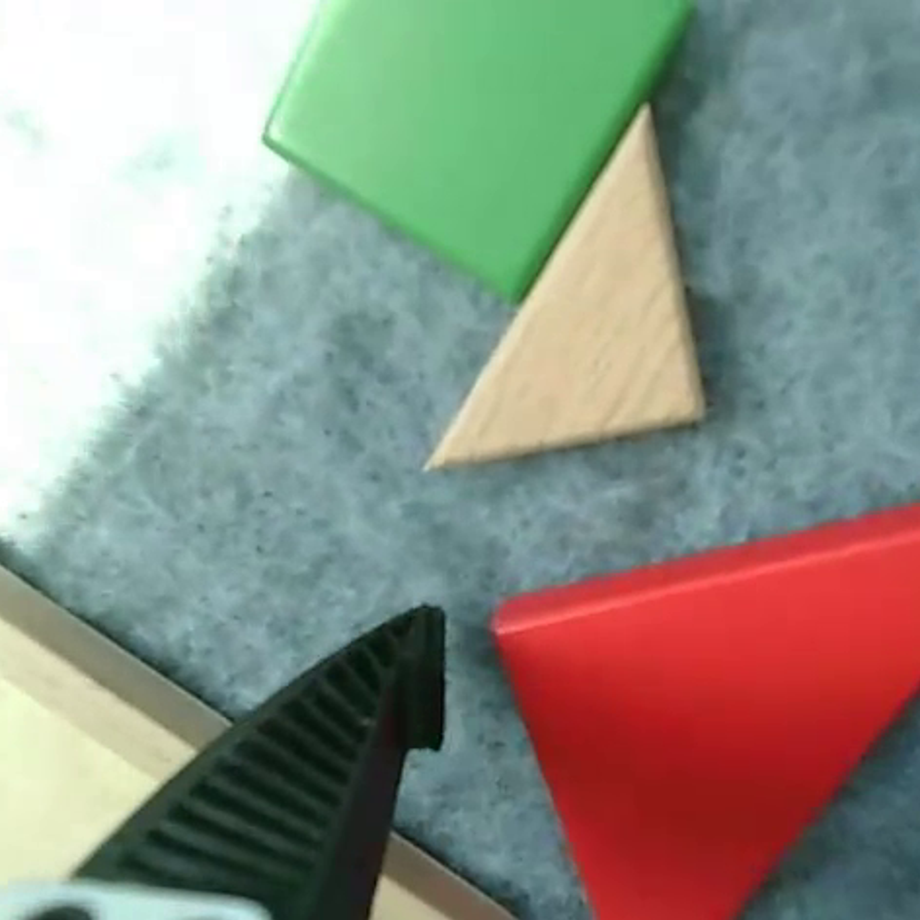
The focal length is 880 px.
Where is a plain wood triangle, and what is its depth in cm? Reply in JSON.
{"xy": [595, 361], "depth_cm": 10.0}
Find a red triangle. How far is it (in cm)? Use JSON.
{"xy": [706, 692], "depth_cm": 11.0}
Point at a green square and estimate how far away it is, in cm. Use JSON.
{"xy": [468, 117], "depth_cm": 9.4}
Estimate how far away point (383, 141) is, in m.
0.097
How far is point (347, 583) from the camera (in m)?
0.125
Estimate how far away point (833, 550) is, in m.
0.102
